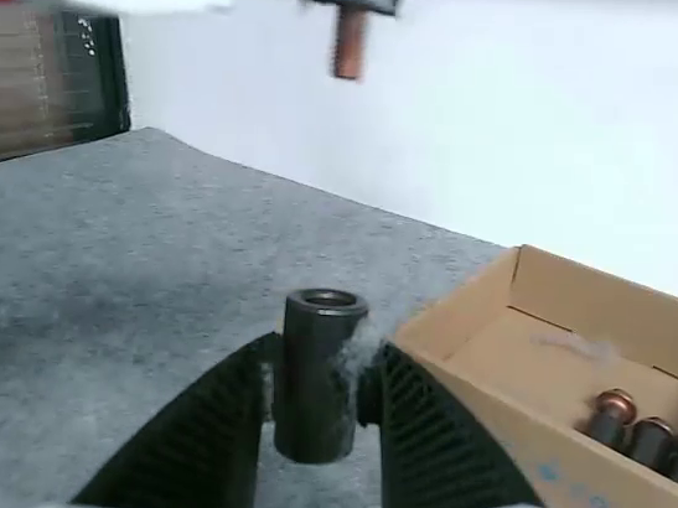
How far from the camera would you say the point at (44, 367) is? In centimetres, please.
32.1 centimetres
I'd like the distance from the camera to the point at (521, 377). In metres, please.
0.328 metres
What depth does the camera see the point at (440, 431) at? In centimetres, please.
10.0 centimetres
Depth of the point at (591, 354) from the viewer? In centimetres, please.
35.1 centimetres
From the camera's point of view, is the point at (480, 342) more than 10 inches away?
yes
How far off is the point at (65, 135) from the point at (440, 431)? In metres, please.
0.704 metres
